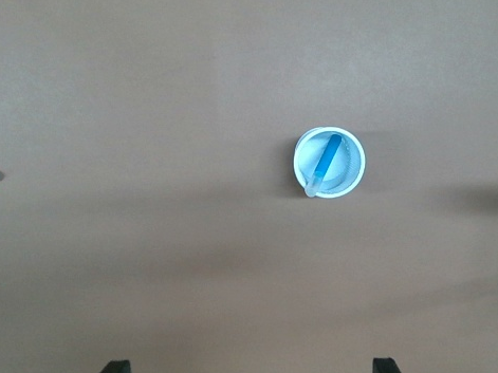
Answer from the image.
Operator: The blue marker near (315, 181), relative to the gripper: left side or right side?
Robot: right
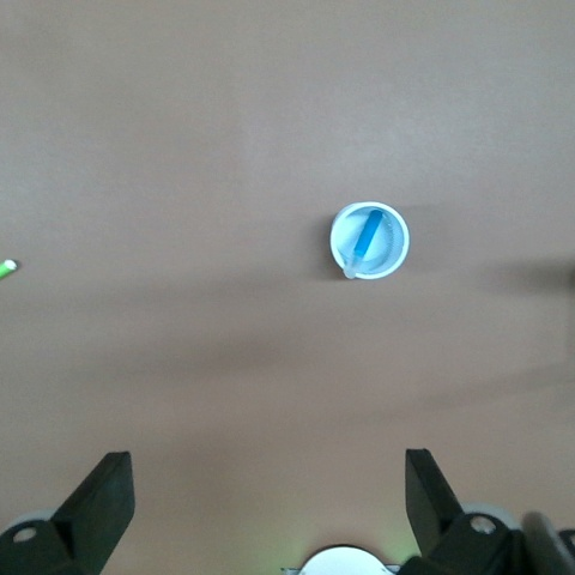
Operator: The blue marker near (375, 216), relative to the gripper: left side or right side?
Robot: right
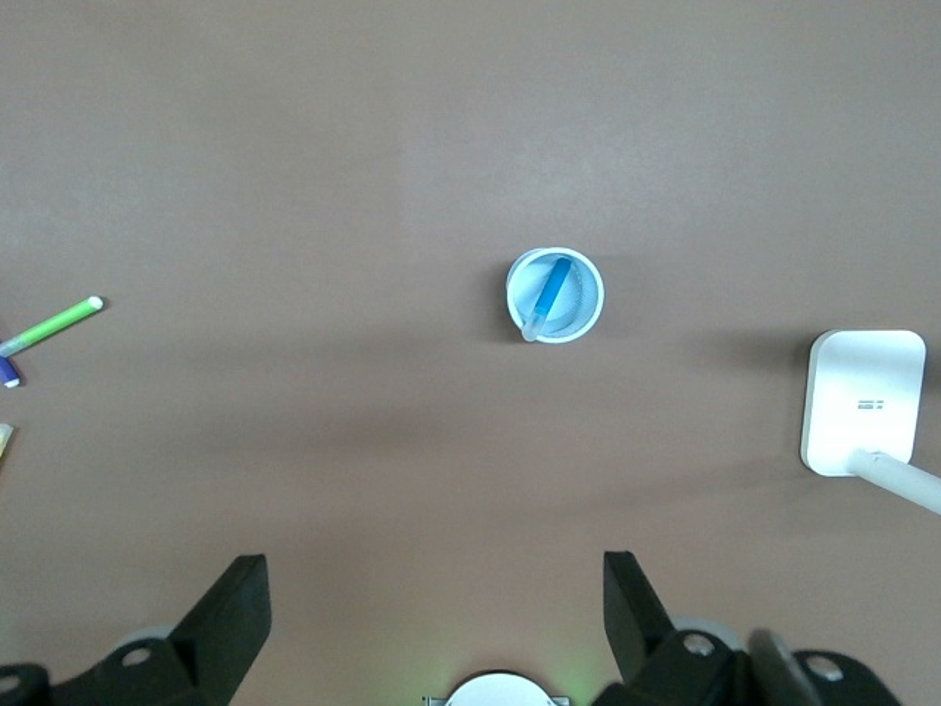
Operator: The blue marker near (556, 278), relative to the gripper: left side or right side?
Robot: right
